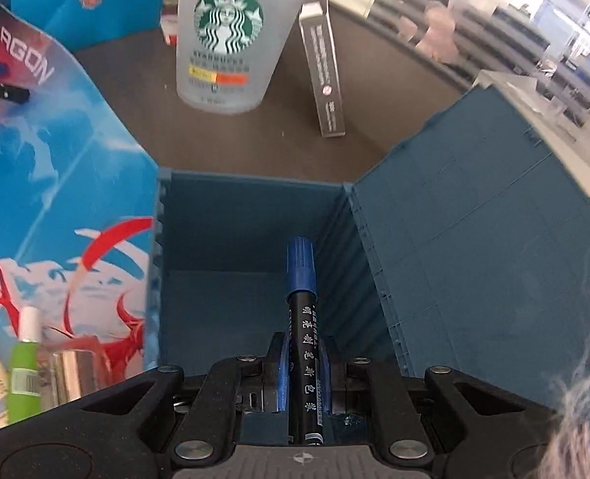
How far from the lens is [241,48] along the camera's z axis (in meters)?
0.33

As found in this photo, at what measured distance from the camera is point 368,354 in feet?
0.56

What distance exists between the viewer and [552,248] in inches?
4.52

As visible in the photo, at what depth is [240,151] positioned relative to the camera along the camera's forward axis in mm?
366

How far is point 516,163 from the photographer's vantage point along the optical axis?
0.14m

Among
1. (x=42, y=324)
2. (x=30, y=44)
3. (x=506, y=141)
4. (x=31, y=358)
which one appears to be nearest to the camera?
(x=506, y=141)

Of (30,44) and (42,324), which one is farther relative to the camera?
(30,44)

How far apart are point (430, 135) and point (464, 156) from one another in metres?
0.03

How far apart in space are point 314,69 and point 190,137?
0.15 m

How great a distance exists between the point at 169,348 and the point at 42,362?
0.277 ft

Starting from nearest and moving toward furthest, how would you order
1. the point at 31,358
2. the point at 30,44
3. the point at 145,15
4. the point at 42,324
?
the point at 31,358 → the point at 42,324 → the point at 30,44 → the point at 145,15

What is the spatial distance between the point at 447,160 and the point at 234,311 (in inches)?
6.66

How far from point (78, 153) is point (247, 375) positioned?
31.4 centimetres

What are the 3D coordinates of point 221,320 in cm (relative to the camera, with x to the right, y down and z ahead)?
(-5.0, 5.5, 24.1)

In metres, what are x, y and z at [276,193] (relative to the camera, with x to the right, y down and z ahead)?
(-0.011, -0.026, 0.209)

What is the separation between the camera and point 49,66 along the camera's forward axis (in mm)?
351

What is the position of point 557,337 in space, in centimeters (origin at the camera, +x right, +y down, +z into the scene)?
(9.5, 3.5, 10.2)

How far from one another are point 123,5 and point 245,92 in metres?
0.31

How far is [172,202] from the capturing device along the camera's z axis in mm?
198

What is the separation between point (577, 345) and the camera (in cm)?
9.5

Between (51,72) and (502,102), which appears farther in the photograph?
(51,72)

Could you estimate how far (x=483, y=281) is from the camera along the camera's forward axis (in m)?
0.13
